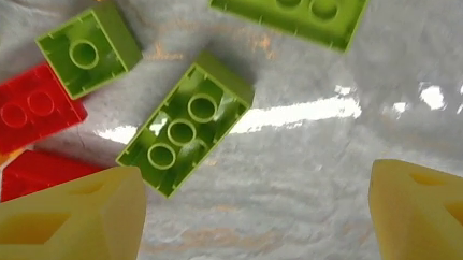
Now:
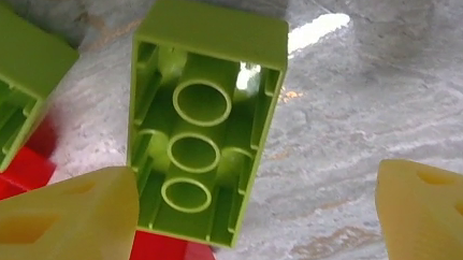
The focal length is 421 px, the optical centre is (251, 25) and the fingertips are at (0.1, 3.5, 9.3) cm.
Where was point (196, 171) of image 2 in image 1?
[176, 143]
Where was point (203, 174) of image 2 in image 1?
[178, 147]
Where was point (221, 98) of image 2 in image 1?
[213, 109]
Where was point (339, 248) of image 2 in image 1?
[213, 243]
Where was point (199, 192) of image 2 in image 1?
[169, 157]
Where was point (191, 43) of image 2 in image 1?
[214, 76]
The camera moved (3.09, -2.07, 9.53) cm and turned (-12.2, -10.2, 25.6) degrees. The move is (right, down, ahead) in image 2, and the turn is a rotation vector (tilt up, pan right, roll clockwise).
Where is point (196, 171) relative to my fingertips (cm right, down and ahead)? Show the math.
Match in image 1: (176, 143)
Lens distortion: small
Without the rotation = (176, 143) rotated by (12.2, 10.2, -25.6) degrees = (287, 56)
Disparity in y = 56 - 171 = -115 px
Pixels from centre = 56 - 25 = 31 px
Depth = (focal length * move down - pixels from centre * move ahead) / disparity = (421 * (-2.07) - 31 * 9.53) / (-115) = (-871.47 - 295.43) / (-115) = -1166.9 / (-115) = 10.1 cm
Right of the camera = (x - centre x) * depth / focal length = (196 - 251) * 10.1 / 421 = -1.3 cm
Down from the camera = (y - centre y) * depth / focal length = (171 - 25) * 10.1 / 421 = 3.5 cm
Offset = (right, down, depth) - fingertips = (-1.3, 3.5, 10.1) - (0.1, 3.5, 9.3) = (-1.4, 0.0, 0.8) cm
Between the fingers? maybe
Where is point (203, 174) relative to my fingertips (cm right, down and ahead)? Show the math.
Match in image 1: (178, 147)
Lens distortion: small
Without the rotation = (178, 147) rotated by (12.2, 10.2, -25.6) degrees = (291, 59)
Disparity in y = 59 - 174 = -115 px
Pixels from centre = 59 - 25 = 34 px
Depth = (focal length * move down - pixels from centre * move ahead) / disparity = (421 * (-2.07) - 34 * 9.53) / (-115) = (-871.47 - 324.02) / (-115) = -1195.49 / (-115) = 10.4 cm
Right of the camera = (x - centre x) * depth / focal length = (203 - 251) * 10.4 / 421 = -1.2 cm
Down from the camera = (y - centre y) * depth / focal length = (174 - 25) * 10.4 / 421 = 3.7 cm
Offset = (right, down, depth) - fingertips = (-1.2, 3.7, 10.4) - (0.1, 3.5, 9.3) = (-1.3, 0.2, 1.1) cm
Between the fingers? maybe
